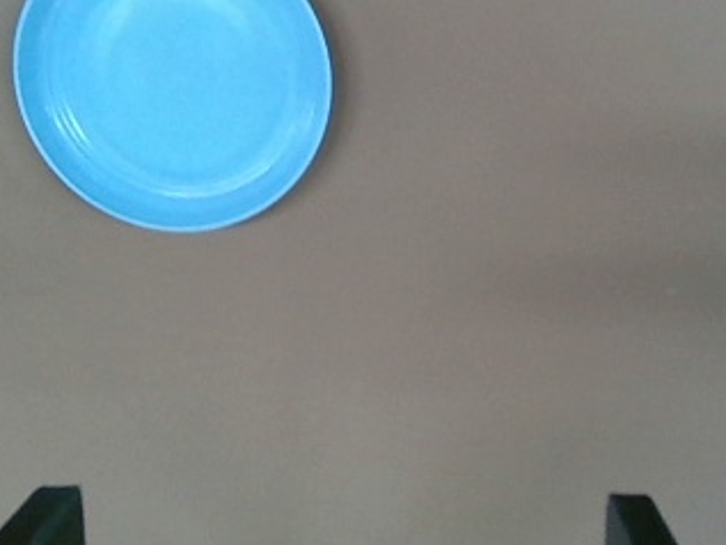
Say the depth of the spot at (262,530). 28.0 inches.
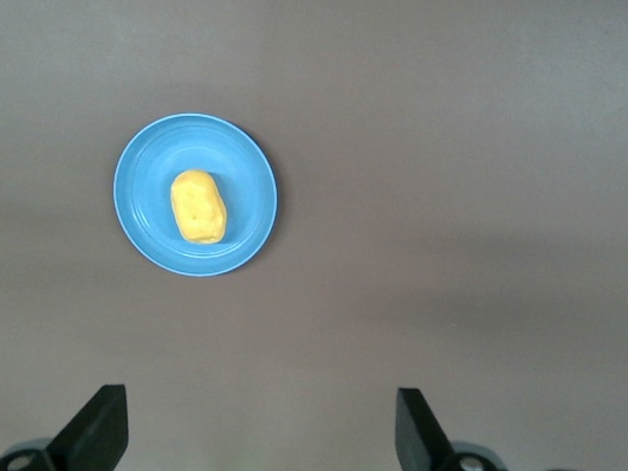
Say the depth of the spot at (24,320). 24.2 inches.
